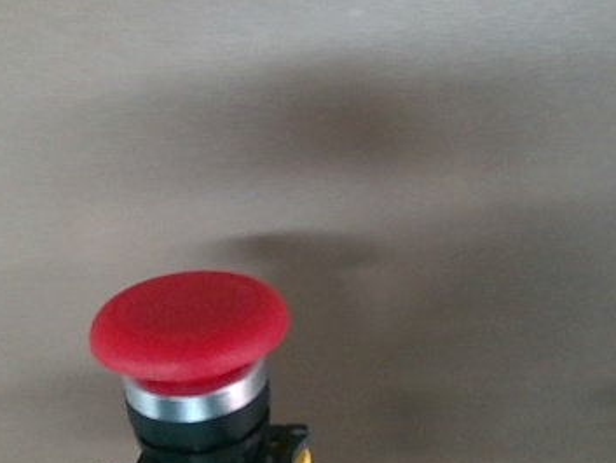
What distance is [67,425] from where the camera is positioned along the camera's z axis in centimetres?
22.1

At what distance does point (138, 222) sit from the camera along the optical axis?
203 millimetres

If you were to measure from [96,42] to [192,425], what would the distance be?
0.119 meters

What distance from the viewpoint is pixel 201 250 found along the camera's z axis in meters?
0.203

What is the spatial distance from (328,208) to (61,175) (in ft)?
0.267

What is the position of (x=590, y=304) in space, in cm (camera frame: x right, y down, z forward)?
(8.0, 2.1, 19.7)

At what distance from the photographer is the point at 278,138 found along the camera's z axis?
0.194 m

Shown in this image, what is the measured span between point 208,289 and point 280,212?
63 millimetres

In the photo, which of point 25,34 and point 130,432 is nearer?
point 25,34

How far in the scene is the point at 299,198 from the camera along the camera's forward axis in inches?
7.75

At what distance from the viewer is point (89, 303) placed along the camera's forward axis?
21.0cm

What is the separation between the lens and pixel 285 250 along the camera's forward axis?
20.1 cm

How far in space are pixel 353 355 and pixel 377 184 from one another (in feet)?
0.173

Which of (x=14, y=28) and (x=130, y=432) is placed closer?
(x=14, y=28)

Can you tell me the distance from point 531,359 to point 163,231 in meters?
0.116

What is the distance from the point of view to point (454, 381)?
0.205m

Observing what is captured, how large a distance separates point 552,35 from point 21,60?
148mm

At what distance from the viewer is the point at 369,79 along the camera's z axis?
0.188m

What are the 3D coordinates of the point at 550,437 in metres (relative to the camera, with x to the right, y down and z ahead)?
(0.073, 0.063, 0.207)

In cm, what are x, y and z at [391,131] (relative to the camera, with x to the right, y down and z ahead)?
(2.3, -2.7, 19.0)

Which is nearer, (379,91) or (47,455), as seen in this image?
(379,91)
